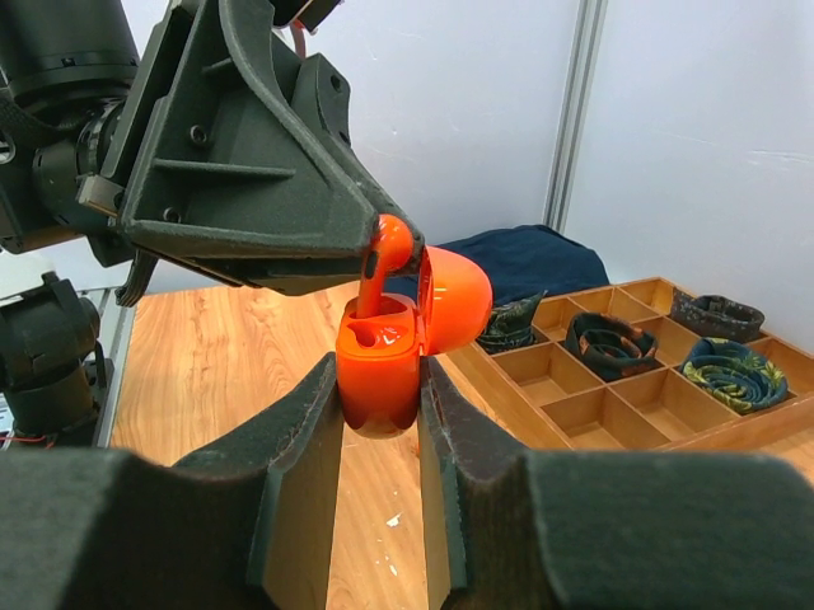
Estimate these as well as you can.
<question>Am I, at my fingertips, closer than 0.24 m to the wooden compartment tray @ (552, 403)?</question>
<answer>Nope</answer>
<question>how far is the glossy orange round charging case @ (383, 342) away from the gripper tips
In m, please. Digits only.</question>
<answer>0.033</answer>
